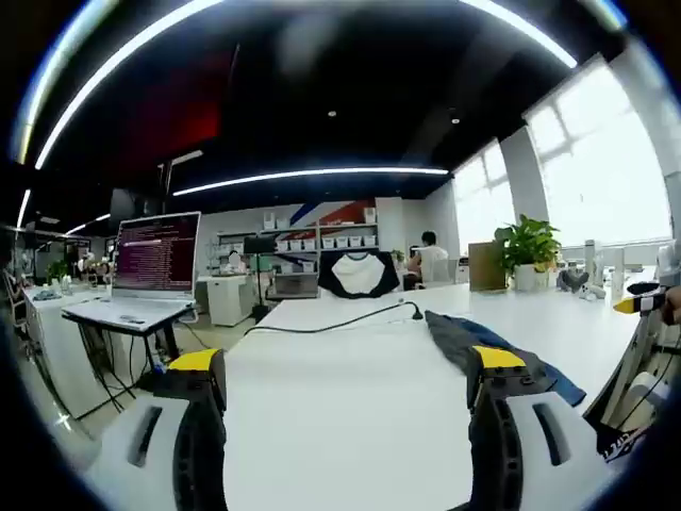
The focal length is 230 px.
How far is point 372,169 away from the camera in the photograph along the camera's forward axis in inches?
151.25

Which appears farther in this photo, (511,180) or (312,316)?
(511,180)

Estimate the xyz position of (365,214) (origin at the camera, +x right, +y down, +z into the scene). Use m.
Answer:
(0.419, -0.940, 5.490)

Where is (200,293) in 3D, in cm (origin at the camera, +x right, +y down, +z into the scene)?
(-255.3, 70.4, 320.8)

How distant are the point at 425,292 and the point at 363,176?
3933 mm

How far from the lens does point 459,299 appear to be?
2.896ft

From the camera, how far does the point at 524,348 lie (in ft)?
1.054

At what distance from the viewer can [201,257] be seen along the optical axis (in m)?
5.315

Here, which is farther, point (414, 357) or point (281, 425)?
point (414, 357)

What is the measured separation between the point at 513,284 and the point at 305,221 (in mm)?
5117

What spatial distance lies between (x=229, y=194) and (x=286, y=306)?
15.732 ft

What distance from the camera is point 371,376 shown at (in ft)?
1.143

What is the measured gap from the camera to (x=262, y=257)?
3874mm

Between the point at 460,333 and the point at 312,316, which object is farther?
the point at 312,316

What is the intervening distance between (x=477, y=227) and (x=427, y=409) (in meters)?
4.071

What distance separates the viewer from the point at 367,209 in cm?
550.4

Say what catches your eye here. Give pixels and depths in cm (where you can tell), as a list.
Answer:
- laptop (154, 262)
- potted plant (527, 250): 79.1 cm
- white table (341, 426): 21.7 cm
- black cable (330, 326)
- garment (468, 341): 39.2 cm
- blue template (566, 389)

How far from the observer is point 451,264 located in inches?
109.38
